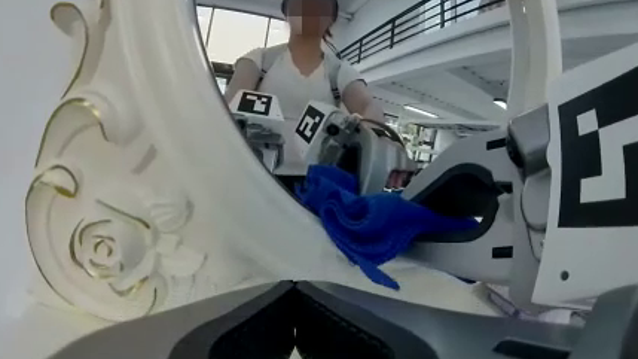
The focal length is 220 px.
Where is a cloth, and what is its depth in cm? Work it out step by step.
Pixel: (366, 218)
Opposite edges: (362, 272), (392, 192)
Apparent span = √((392 - 362)² + (272 - 192)²) = 85 px
Actual span ≈ 5.6 cm
Distance from the camera = focal length × actual span / apparent span = 220 × 5.6 / 85 = 14.5 cm
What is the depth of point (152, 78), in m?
0.114
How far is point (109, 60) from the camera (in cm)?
10.6
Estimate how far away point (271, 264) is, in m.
0.160
